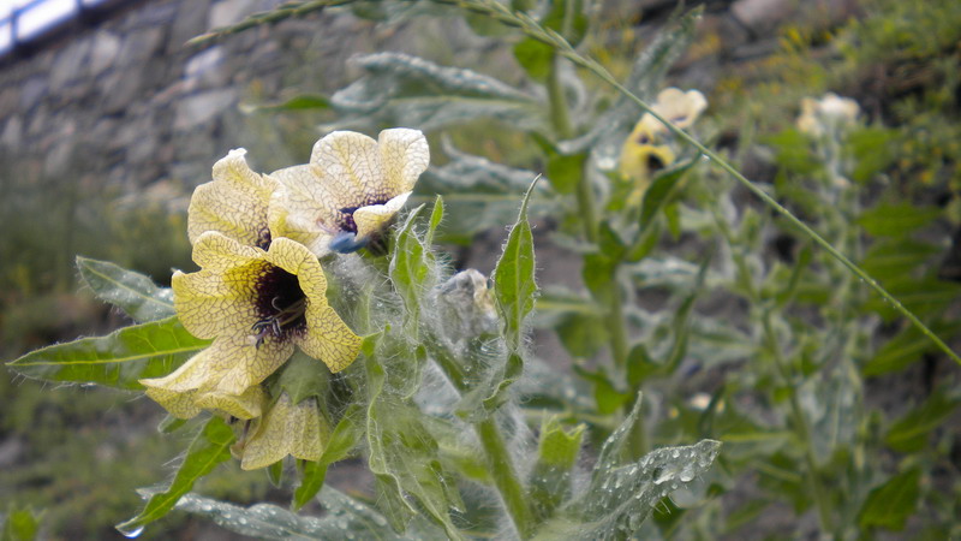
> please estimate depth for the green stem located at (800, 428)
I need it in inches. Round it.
17 in
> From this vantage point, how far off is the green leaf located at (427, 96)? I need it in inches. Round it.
16 in
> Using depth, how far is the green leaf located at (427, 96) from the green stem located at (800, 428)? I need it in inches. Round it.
8 in
